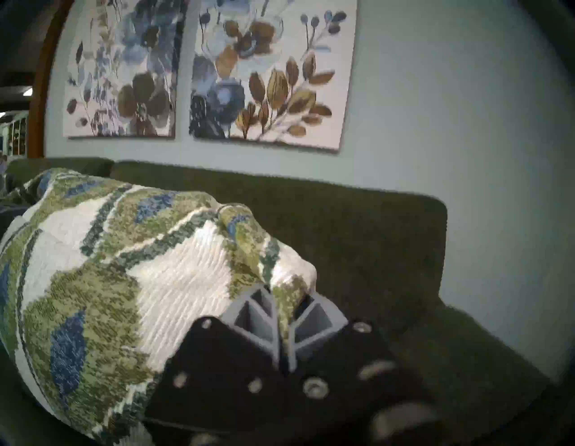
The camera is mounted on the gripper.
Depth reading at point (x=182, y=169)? 60.7 cm.
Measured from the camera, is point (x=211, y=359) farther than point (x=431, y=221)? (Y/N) N.
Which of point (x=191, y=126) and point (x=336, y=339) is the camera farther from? Point (x=191, y=126).
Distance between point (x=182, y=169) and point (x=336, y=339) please 64.9 cm.
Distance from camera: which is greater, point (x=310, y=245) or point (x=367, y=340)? Point (x=310, y=245).
